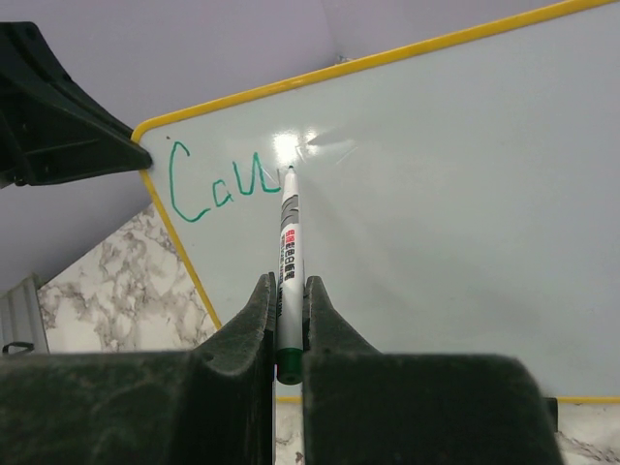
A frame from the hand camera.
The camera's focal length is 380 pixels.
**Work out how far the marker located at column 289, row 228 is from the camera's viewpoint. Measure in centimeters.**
Roughly 16.5 centimeters from the viewpoint.

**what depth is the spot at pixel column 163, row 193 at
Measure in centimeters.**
About 27.7 centimeters from the camera.

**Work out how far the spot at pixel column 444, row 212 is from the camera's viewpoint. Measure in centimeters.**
24.2 centimeters.

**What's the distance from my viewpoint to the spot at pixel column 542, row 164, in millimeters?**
It's about 214 millimeters away.

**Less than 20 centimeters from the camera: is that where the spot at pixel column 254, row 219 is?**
No.

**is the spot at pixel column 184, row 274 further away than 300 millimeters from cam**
Yes.

